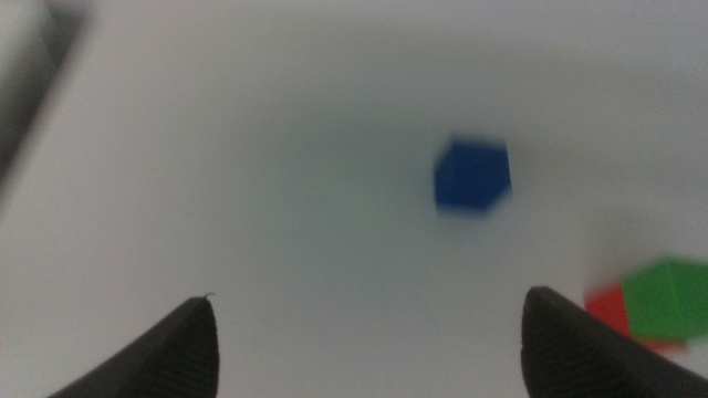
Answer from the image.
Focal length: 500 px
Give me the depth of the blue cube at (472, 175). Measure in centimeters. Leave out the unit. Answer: 43.0
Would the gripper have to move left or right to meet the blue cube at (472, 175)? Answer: right
